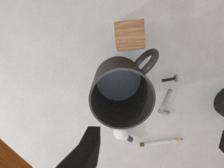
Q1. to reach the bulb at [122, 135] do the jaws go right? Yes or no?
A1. no

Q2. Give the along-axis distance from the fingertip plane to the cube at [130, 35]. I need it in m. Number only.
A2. 0.162

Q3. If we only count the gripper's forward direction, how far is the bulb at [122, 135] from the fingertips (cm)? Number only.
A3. 18.4

